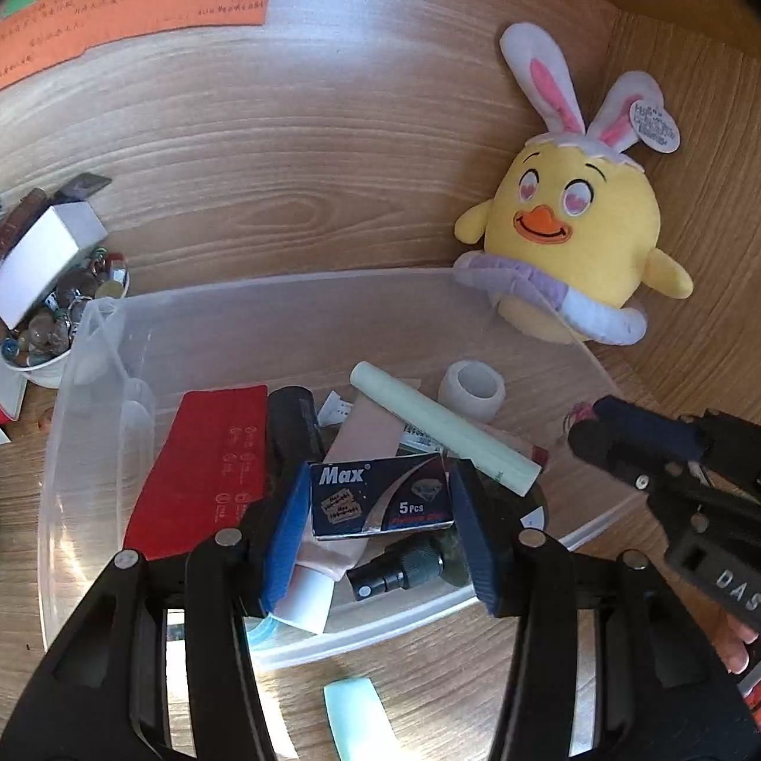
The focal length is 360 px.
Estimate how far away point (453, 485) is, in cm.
11.0
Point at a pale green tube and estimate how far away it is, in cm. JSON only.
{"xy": [441, 434], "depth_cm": 16.2}
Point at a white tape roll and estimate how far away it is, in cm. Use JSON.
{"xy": [471, 390], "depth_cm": 21.6}
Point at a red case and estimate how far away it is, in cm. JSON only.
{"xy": [201, 469], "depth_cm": 13.9}
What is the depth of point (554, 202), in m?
0.214
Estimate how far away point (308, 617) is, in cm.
11.1
